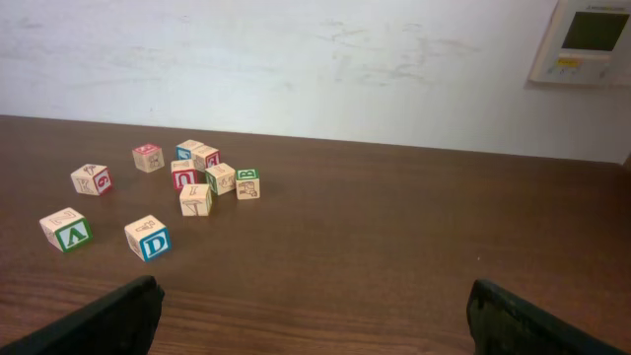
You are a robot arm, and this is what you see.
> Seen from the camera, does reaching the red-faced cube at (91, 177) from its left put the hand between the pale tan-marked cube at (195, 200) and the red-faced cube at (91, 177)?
No
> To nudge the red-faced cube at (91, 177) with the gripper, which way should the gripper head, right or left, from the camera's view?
Left
